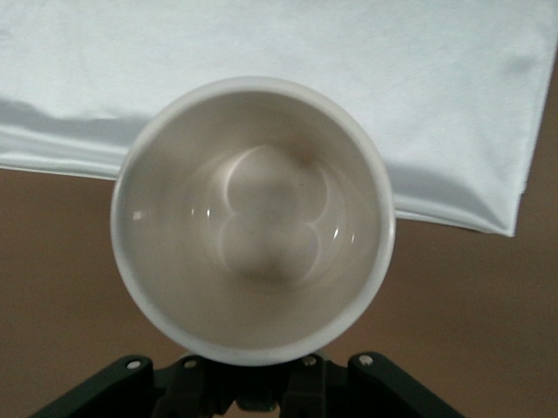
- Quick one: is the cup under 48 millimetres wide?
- No.
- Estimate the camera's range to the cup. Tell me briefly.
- Roughly 185 millimetres.
